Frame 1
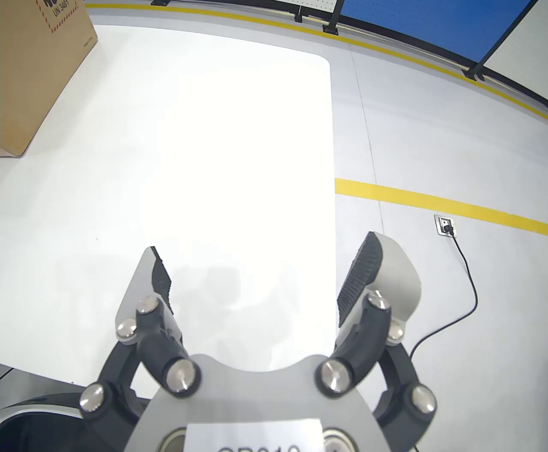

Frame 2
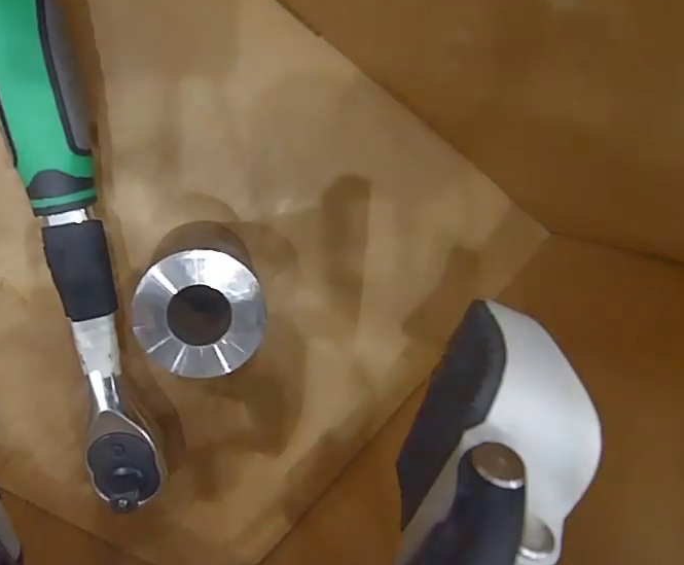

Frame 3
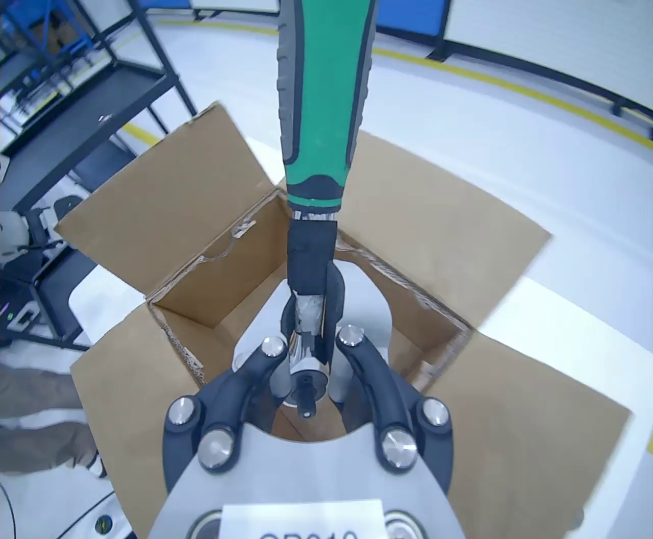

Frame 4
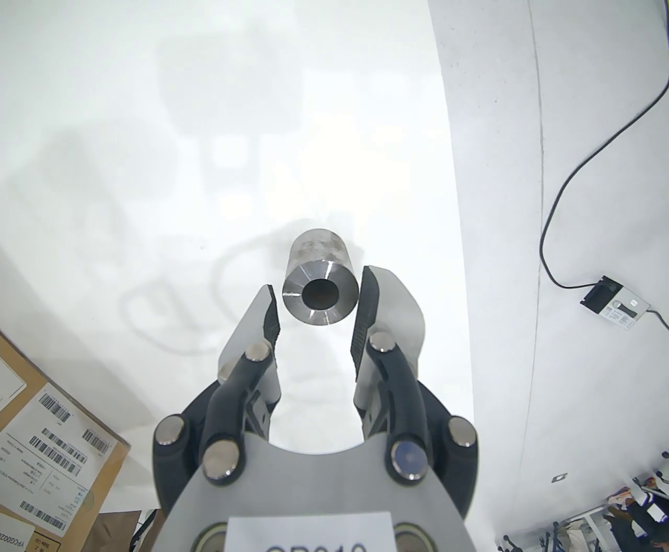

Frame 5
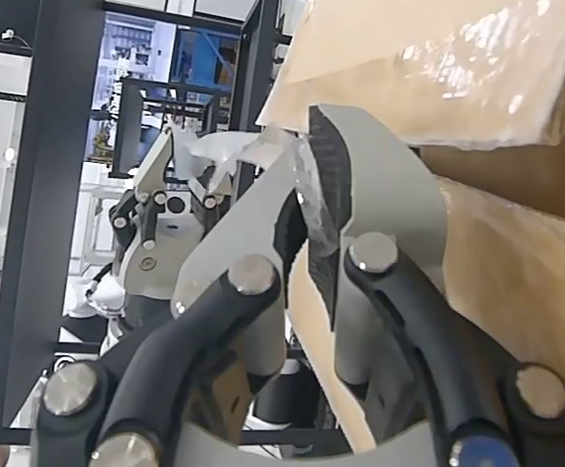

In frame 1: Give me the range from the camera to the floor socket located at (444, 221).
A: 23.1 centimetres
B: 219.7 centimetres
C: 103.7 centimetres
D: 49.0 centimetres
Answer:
C
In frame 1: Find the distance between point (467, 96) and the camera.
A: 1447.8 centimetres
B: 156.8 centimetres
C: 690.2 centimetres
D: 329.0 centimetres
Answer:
B
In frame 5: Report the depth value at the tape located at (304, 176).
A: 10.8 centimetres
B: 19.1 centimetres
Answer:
A
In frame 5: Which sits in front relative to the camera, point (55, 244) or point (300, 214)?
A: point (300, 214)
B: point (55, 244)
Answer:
A
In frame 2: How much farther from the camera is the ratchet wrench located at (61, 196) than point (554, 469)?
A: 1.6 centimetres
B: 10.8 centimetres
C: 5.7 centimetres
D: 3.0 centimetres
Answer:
C
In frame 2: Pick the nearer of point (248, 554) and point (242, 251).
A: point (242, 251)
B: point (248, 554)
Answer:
A
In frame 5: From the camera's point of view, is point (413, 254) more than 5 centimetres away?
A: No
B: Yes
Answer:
B
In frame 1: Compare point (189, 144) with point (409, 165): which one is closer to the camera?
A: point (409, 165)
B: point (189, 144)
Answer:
B
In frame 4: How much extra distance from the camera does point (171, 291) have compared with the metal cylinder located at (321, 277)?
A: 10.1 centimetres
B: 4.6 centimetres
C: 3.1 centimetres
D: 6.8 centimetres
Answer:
D
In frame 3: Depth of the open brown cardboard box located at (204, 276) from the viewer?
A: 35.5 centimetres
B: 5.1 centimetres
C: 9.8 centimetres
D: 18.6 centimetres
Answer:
A
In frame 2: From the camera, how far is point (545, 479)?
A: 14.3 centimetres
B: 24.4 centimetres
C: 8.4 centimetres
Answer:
C
